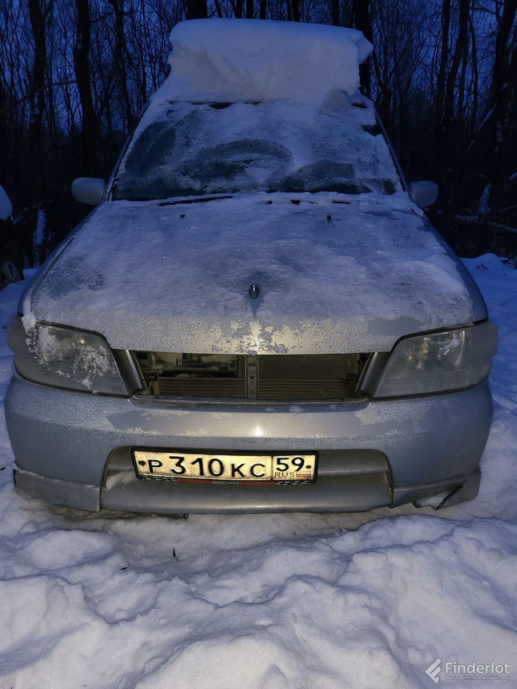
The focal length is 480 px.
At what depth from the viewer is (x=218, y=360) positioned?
1.57m

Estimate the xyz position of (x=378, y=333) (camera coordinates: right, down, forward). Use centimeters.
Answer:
(35, -3, 139)

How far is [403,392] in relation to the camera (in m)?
1.42

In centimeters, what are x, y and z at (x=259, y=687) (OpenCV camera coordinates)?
(0, 78, 110)

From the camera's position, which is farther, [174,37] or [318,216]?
[174,37]

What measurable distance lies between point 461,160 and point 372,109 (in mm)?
12176

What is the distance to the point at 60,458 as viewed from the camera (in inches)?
56.8

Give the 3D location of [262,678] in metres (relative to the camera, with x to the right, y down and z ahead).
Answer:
(0.01, 0.78, 1.11)

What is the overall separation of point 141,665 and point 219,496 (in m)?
0.46

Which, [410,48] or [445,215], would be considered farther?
[410,48]

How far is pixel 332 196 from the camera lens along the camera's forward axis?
2.11 m

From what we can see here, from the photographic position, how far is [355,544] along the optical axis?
4.94ft

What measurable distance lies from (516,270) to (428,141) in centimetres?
1340

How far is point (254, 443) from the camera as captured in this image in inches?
53.9

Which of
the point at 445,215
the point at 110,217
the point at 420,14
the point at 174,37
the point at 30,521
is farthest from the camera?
the point at 420,14

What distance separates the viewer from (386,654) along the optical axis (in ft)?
3.82

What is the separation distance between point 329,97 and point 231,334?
1.86m

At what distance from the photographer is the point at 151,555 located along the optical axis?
4.99ft

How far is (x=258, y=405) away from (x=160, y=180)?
138 cm

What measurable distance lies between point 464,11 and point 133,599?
14.5 m

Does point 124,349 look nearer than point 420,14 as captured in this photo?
Yes

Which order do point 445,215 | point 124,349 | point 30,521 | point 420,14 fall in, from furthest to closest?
point 420,14, point 445,215, point 30,521, point 124,349

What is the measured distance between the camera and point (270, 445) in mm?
1371
